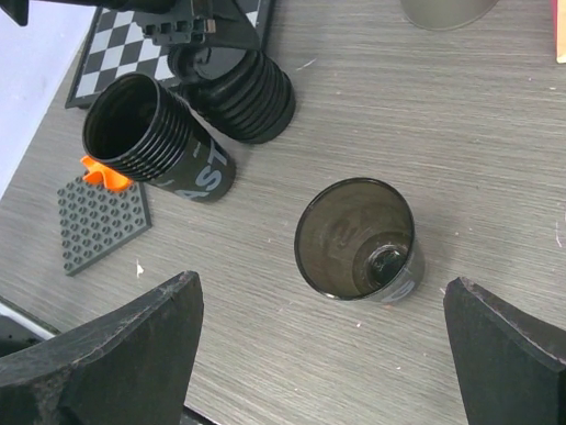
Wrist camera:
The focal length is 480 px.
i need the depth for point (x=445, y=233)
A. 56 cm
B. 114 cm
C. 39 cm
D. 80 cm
C.

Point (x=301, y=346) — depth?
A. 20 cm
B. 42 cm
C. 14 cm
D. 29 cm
B.

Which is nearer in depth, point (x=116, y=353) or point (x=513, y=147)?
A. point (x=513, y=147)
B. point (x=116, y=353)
B.

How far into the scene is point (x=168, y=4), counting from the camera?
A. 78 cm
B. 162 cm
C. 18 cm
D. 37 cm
D.

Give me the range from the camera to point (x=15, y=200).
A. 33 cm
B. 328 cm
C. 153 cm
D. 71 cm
D.

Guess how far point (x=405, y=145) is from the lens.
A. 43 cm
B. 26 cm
A.

